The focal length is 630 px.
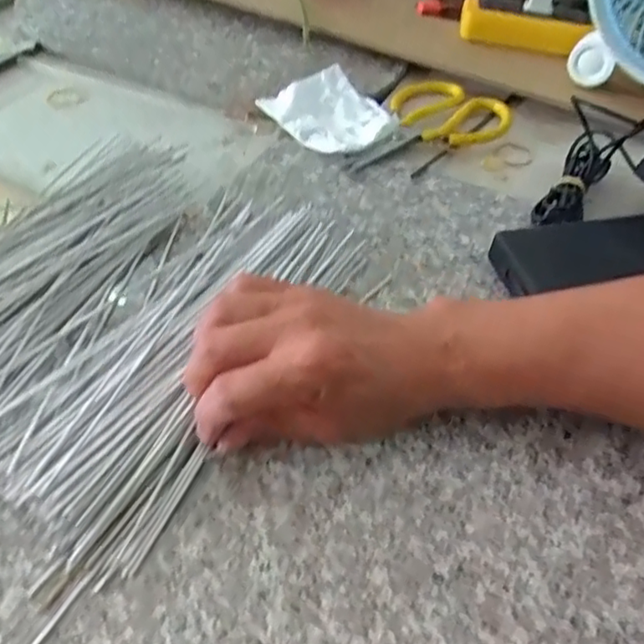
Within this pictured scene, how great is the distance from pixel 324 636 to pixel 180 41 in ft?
1.922

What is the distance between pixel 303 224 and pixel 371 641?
268 mm

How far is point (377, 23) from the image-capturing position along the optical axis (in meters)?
0.750

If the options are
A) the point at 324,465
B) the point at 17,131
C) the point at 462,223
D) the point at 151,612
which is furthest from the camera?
the point at 17,131

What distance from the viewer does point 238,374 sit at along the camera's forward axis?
287 millimetres

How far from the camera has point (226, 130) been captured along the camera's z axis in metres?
0.566

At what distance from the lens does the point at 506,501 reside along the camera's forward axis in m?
0.321

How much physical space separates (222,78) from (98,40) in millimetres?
168

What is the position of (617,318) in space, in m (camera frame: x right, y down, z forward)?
(0.152, -0.002, 0.322)

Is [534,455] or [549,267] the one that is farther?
[549,267]

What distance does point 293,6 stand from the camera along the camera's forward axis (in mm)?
682

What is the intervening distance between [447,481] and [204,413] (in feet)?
0.428

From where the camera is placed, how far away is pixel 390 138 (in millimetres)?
540

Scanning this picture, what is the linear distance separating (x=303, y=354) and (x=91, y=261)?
0.659 feet

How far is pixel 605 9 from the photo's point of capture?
57.1 centimetres

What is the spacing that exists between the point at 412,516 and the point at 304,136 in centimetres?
34.5

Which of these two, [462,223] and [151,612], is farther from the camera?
[462,223]

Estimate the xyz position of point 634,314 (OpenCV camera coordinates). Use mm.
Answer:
(159, -4, 318)

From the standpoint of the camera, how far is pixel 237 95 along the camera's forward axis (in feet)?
1.930

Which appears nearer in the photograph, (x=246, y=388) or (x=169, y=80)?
(x=246, y=388)

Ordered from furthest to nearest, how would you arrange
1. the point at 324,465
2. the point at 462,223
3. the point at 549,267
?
the point at 462,223 → the point at 549,267 → the point at 324,465

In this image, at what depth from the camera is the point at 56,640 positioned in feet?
0.877

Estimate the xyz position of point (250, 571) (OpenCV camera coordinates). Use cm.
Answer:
(-3.3, 11.6, 29.0)
